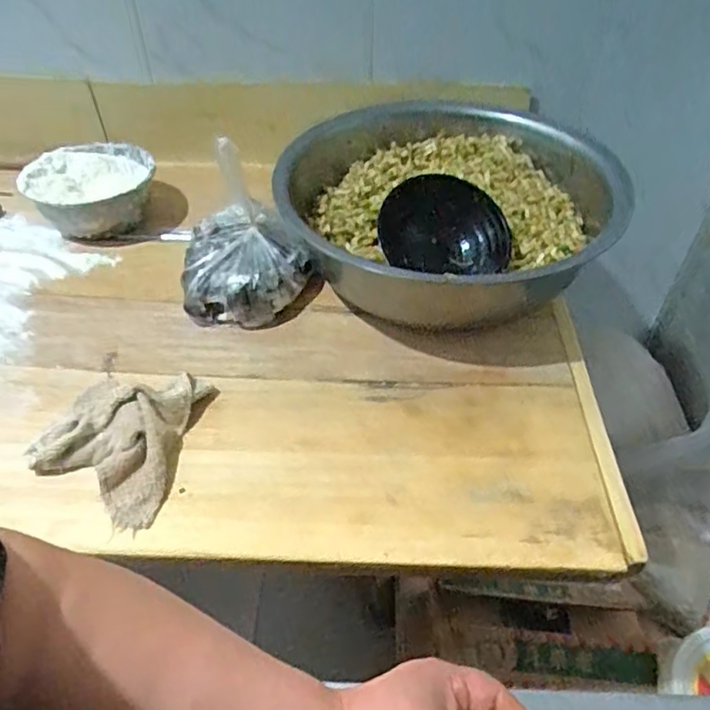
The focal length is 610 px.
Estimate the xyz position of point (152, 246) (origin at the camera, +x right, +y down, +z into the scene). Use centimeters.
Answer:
(-34.4, -18.5, 103.2)

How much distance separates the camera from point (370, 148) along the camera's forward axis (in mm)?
992

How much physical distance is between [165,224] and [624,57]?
0.96 m

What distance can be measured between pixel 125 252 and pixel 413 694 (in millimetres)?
892

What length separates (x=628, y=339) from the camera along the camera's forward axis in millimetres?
1585

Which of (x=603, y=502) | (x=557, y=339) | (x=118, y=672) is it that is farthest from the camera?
(x=557, y=339)

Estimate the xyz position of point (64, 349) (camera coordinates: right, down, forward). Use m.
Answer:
(-0.439, -0.008, 0.919)

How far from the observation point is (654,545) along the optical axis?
119.8cm

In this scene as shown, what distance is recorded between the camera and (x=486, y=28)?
3.989 ft

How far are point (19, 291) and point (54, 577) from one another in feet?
2.74

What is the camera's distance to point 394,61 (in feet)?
3.93

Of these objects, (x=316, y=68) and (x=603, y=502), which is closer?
(x=603, y=502)

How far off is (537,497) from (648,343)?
103.5 cm

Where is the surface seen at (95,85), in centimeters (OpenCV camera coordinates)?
(-51.7, -53.5, 120.9)

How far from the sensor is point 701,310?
4.589 feet

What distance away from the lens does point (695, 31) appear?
3.746 feet

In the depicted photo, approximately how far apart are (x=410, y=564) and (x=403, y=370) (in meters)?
0.27

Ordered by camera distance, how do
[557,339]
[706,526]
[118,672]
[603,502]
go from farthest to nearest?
[706,526] → [557,339] → [603,502] → [118,672]

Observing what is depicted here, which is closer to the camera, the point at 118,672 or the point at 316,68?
the point at 118,672

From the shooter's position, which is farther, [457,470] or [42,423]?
[42,423]

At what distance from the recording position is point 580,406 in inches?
30.20

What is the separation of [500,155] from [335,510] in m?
0.63

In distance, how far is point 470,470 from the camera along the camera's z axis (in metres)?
0.70
